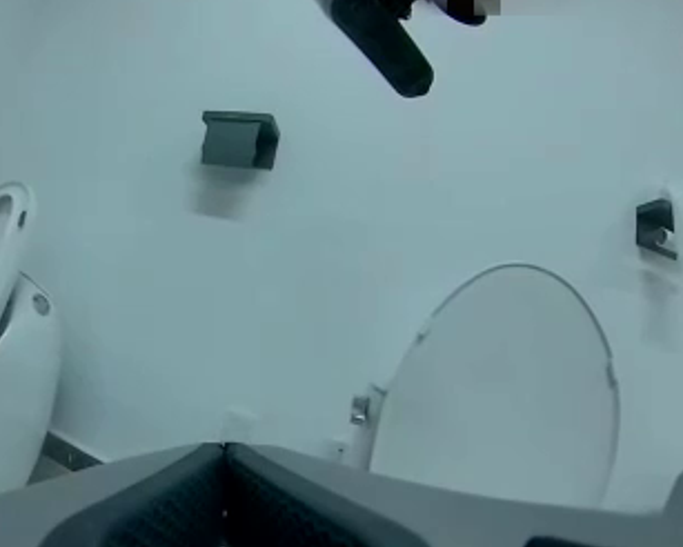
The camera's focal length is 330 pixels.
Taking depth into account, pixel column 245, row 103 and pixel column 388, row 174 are 449 millimetres apart.
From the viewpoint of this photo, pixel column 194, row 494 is 79 millimetres away.
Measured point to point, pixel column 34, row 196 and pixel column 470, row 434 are 932 millimetres apart.
